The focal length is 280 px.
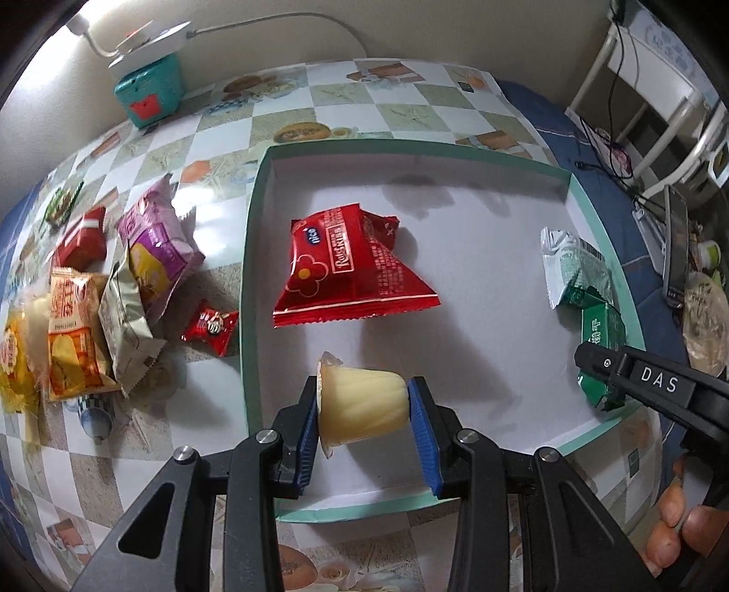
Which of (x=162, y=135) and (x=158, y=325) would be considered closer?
(x=158, y=325)

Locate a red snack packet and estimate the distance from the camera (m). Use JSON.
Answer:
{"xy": [346, 269], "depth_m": 0.125}

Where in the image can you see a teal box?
(148, 93)

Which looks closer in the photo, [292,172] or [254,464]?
[254,464]

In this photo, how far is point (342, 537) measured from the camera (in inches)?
4.80

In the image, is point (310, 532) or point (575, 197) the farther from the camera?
point (575, 197)

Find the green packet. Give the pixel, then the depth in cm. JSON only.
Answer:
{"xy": [601, 328], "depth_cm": 14.4}

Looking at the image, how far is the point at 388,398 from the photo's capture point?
0.10 meters

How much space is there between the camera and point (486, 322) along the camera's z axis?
0.17 meters

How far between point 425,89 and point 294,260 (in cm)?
31.5

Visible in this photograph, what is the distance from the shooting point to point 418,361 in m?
0.16

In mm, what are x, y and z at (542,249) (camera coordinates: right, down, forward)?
(145, -51, 189)

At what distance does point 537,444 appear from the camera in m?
0.14

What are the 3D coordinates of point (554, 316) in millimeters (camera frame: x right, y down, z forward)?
(144, 2, 175)

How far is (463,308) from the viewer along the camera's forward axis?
0.17m

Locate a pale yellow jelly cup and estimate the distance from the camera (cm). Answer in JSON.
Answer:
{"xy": [359, 402], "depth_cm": 10.3}

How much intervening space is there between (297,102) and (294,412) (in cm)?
30.8

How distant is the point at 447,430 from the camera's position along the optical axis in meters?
0.08

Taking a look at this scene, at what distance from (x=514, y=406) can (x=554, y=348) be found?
0.06 metres

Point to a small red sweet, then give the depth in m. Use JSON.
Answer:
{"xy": [210, 326], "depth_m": 0.140}

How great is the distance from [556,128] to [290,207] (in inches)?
16.91

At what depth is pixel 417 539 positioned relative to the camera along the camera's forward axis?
0.12 m
